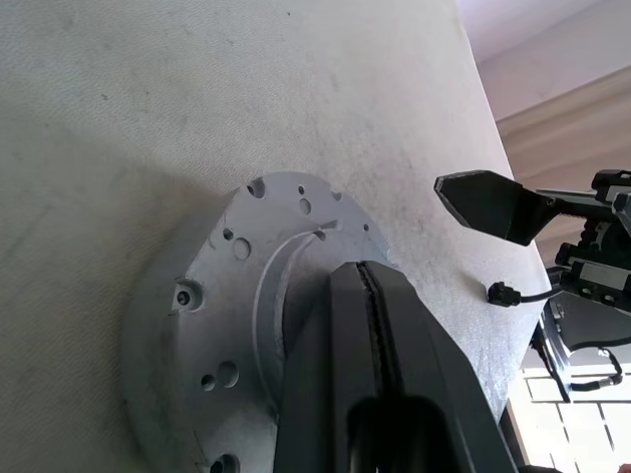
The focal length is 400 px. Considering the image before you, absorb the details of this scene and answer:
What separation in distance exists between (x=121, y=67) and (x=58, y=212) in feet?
0.168

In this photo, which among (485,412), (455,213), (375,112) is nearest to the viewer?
(485,412)

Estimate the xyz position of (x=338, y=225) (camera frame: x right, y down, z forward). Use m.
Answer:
(0.007, -0.003, 0.124)

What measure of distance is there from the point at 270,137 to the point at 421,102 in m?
0.225

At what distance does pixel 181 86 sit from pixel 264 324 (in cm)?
9.1

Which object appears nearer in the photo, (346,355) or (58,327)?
(346,355)

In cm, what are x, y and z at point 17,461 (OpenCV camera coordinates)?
(-6.0, 4.5, 7.8)

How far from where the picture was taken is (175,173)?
0.124 m

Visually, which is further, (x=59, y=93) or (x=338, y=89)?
(x=338, y=89)

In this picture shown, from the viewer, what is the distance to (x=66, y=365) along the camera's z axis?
88mm

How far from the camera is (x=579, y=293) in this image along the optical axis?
0.185 meters

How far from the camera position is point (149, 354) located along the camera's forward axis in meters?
0.080

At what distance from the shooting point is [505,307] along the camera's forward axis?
0.377 meters

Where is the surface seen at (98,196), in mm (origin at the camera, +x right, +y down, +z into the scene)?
(-57, -10, 103)

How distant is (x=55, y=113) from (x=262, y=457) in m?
0.097

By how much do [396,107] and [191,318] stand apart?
0.846 feet

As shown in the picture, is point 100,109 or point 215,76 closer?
point 100,109

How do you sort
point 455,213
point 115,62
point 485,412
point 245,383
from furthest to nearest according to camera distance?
point 455,213 → point 115,62 → point 245,383 → point 485,412

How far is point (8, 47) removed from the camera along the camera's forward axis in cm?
9.4

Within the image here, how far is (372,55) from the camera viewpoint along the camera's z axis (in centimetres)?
28.4

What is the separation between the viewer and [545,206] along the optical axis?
7.78 inches

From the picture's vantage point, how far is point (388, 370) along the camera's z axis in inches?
2.43

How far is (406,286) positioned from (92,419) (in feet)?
0.254
